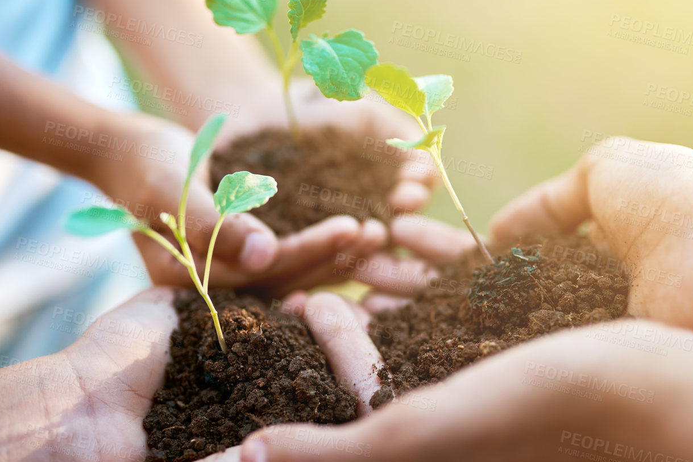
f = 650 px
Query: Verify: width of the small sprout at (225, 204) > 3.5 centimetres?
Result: Yep
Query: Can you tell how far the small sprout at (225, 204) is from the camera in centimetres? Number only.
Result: 19.5
